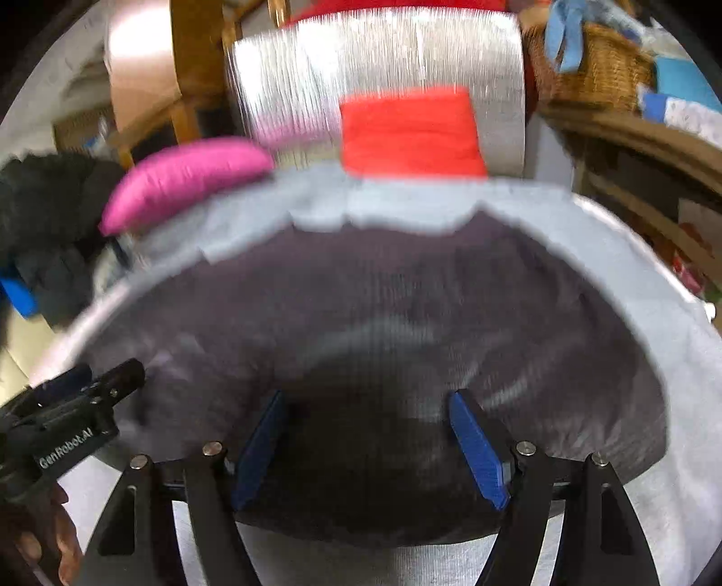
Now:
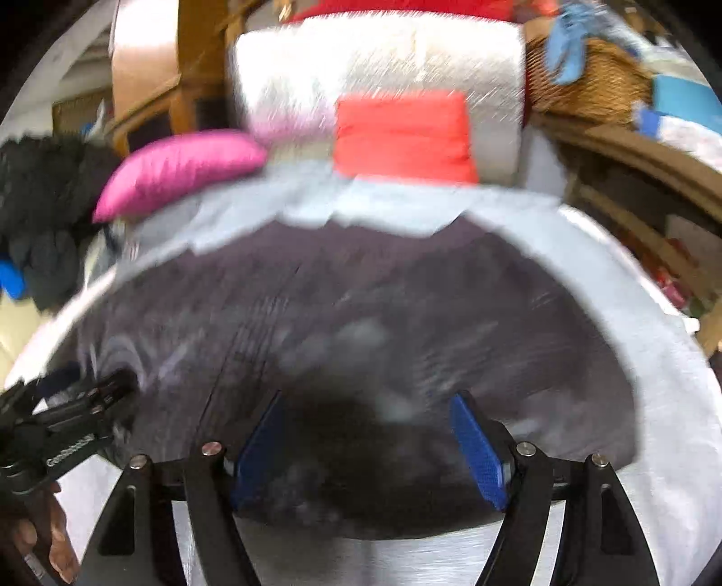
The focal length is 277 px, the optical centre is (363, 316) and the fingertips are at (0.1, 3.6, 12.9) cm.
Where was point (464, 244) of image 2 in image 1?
[483, 239]
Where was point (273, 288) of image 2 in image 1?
[285, 291]
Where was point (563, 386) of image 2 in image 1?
[588, 380]
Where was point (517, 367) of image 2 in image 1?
[538, 362]
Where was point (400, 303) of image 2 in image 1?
[416, 300]
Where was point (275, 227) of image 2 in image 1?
[289, 232]
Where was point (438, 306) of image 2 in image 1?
[456, 303]
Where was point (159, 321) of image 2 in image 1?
[170, 328]
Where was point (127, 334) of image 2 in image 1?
[140, 344]
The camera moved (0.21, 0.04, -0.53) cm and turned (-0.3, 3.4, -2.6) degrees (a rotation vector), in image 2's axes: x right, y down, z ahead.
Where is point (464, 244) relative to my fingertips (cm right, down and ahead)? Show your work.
In image 1: (483, 239)
Lens distortion: small
With the camera's turn undone = (483, 239) rotated by (0.3, -3.4, 2.6) degrees = (467, 244)
Disparity in x = 467 - 464 = 3 px, too small to triangulate
Depth by eye ≈ 26.1 cm
Right of the camera ≈ 10.1 cm
Down from the camera ≈ -7.4 cm
From the fingertips = (right, down, depth) - fingertips = (10.1, -7.4, 26.1) - (0.1, 3.6, 12.9) = (10.0, -11.0, 13.2) cm
Would the fingertips close on that exact spot? no
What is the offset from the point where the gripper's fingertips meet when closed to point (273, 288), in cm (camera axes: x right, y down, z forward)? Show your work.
In image 1: (285, 291)
Lens distortion: small
With the camera's turn undone = (285, 291) rotated by (0.3, -3.4, 2.6) degrees = (268, 285)
Disparity in x = 268 - 273 = -5 px, too small to triangulate
Depth by eye ≈ 22.8 cm
Right of the camera ≈ -7.8 cm
Down from the camera ≈ -2.4 cm
From the fingertips = (right, down, depth) - fingertips = (-7.8, -2.4, 22.8) - (0.1, 3.6, 12.9) = (-7.9, -6.0, 9.9) cm
Would the fingertips close on that exact spot? no
